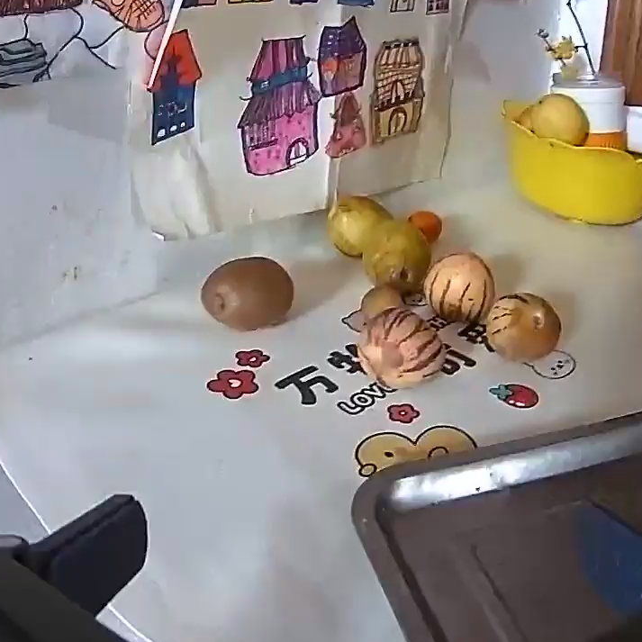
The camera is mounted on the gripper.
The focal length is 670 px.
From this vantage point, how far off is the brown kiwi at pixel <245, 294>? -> 43.9 centimetres or so.
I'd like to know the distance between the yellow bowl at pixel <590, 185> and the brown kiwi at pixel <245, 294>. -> 38.9 centimetres
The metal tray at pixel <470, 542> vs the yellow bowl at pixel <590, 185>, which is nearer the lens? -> The closer one is the metal tray.
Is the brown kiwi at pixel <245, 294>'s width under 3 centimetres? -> No.
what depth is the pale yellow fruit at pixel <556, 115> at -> It's about 60.7 centimetres away.
